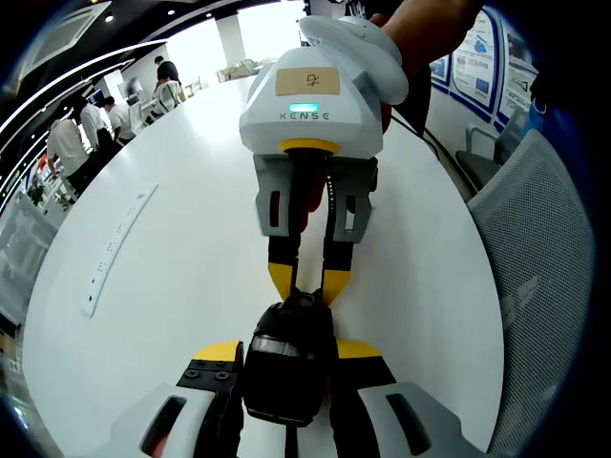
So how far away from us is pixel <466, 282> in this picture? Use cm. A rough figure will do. Somewhere near 17 cm.
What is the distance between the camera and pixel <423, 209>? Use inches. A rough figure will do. Pixel <423, 209> sits about 9 in away.
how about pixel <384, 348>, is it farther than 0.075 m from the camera yes
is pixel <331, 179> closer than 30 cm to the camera yes
